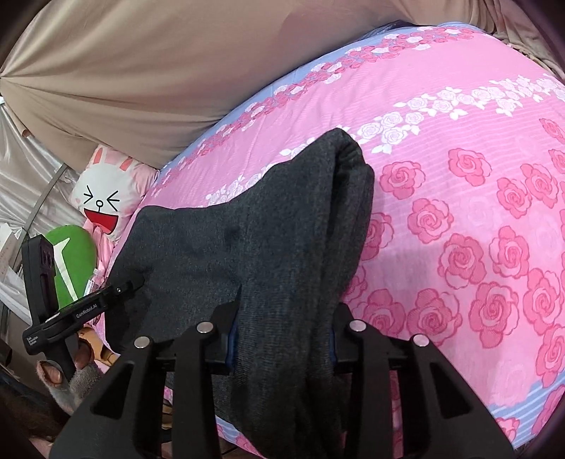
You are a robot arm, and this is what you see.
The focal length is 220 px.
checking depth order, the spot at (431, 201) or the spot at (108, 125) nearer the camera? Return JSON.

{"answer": "spot at (431, 201)"}

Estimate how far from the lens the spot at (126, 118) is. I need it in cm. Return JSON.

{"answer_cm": 51.0}

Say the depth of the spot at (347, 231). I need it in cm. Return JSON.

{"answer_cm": 11.1}

